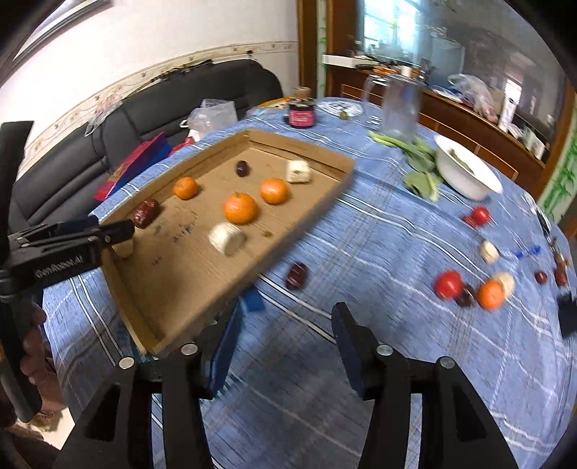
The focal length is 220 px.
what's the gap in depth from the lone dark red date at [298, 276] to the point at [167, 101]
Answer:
62.4 centimetres
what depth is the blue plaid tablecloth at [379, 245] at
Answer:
22.2 centimetres
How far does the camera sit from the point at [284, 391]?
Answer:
14.1 centimetres
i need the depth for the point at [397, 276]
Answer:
19.8 centimetres
